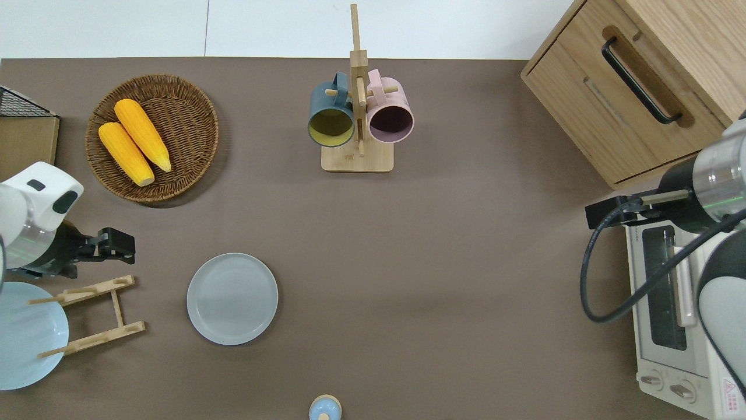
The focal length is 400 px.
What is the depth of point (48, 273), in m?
0.578
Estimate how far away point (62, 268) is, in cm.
61.5
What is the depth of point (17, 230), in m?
0.440
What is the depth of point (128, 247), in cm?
59.5
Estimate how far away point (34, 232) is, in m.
0.460
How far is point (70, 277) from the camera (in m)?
0.631
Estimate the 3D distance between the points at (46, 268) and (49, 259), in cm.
2.1
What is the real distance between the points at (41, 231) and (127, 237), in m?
0.136
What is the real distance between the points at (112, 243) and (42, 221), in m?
0.103
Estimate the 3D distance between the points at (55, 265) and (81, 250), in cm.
4.0
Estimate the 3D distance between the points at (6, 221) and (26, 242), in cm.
3.7
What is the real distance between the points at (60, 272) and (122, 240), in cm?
11.9
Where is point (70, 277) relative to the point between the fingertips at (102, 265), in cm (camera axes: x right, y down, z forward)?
-3.9, 1.8, -1.7
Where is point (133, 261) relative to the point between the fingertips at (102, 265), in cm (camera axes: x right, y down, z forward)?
4.9, -0.6, 0.1
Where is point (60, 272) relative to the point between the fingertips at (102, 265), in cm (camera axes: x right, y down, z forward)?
-3.7, 0.6, -4.1
